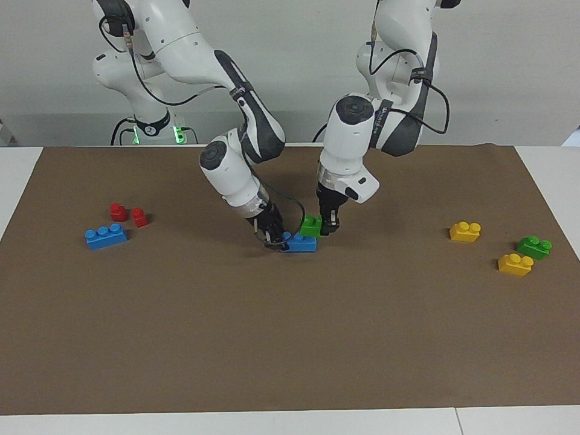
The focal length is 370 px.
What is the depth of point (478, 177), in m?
1.178
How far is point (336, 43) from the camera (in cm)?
162.3
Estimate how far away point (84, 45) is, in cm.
157.7
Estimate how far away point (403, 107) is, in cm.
73.1
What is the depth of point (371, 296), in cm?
94.0
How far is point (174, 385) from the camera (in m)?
0.810
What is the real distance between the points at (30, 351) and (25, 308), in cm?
11.4
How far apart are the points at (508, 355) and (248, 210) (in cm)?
69.0
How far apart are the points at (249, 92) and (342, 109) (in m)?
0.228
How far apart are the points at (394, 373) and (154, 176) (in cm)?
86.6
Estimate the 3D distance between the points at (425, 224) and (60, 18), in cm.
158.4
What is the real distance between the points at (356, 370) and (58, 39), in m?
1.698
